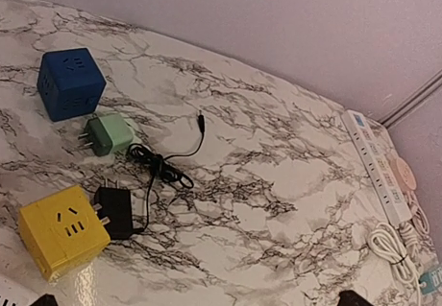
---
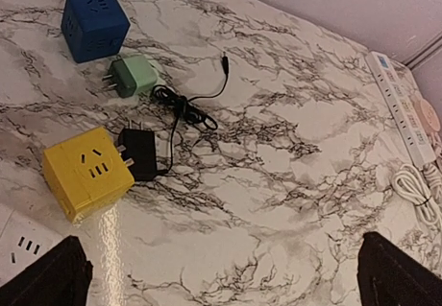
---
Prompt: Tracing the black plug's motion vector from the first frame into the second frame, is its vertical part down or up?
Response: up

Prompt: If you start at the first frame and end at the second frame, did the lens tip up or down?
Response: down

